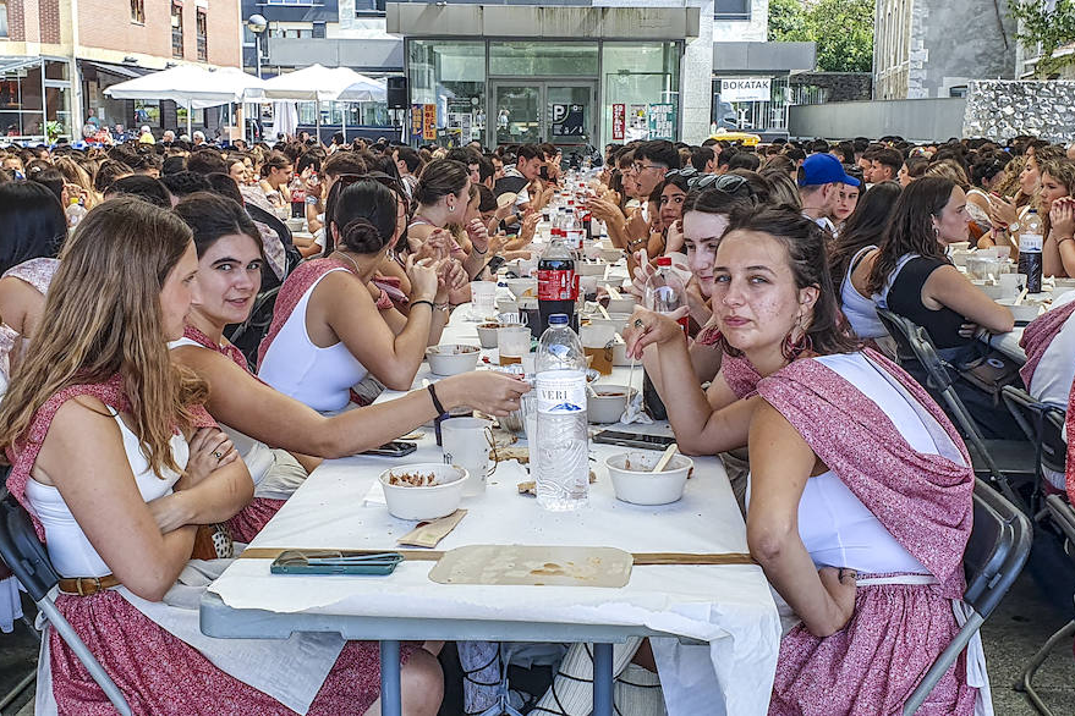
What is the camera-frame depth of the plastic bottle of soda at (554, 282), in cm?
437.9
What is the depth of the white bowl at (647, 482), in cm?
273.4
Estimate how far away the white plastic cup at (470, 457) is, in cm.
296.9
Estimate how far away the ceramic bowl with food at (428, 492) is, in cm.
262.3
